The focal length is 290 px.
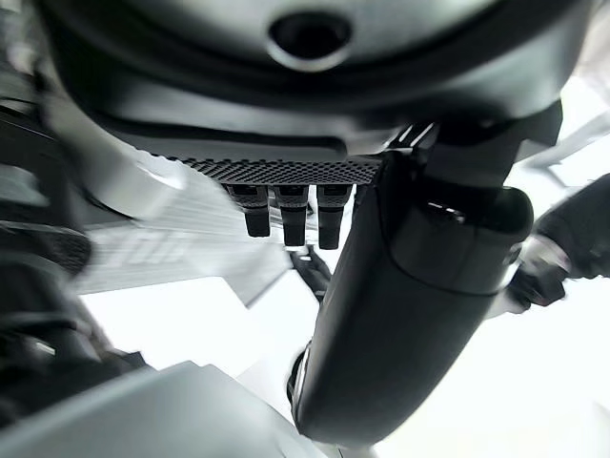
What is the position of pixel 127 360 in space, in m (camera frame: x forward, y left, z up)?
(0.198, 0.130, -0.082)

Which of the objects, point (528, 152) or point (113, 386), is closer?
point (528, 152)

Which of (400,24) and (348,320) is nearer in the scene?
(400,24)

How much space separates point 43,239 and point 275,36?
0.235 m

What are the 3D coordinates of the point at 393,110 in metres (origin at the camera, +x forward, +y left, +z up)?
(0.050, -0.013, 0.022)

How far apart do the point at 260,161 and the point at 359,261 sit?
3.7cm

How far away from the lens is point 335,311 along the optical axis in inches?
3.05

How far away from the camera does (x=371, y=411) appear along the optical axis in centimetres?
8.6

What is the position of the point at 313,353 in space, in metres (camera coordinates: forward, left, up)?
(0.092, 0.002, -0.036)

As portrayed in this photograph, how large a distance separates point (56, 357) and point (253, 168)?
0.175 m

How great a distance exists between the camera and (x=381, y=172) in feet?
0.213

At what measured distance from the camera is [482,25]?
0.039 meters

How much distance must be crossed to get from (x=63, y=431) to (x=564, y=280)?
388mm

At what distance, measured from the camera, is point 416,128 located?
0.180 feet

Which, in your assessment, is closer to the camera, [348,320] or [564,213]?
[348,320]

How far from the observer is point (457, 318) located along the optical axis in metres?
0.066

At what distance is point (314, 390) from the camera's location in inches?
3.49

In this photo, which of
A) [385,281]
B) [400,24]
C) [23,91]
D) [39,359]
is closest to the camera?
[400,24]

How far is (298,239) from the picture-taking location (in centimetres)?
20.5

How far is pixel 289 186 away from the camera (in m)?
0.135

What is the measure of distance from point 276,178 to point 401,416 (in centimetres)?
8.3

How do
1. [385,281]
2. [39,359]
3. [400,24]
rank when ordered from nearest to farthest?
[400,24]
[385,281]
[39,359]

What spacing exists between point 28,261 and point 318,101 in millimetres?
218
